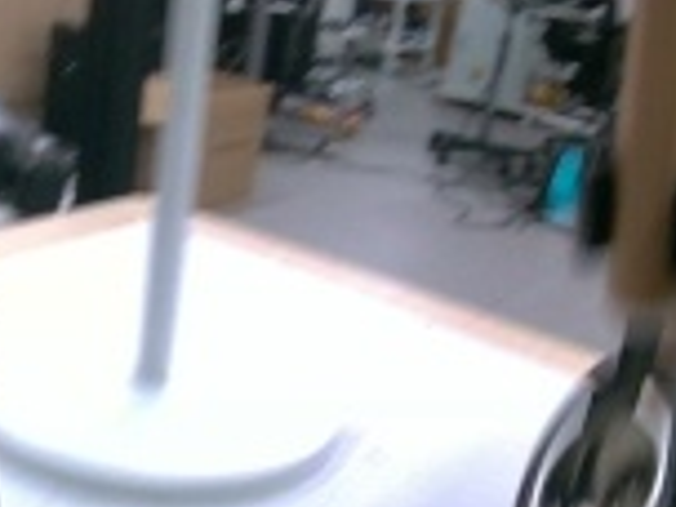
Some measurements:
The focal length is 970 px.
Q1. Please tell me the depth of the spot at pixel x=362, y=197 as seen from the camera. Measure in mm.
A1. approx. 3383 mm

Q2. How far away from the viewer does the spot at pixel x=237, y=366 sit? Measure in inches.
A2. approx. 21.6 in

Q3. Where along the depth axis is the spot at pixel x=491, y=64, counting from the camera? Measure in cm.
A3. approx. 411.9 cm

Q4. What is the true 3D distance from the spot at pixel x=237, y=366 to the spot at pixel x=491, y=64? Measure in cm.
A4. approx. 372.8 cm

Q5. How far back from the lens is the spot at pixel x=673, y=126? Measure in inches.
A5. approx. 8.3 in

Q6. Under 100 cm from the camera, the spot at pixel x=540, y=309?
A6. nope

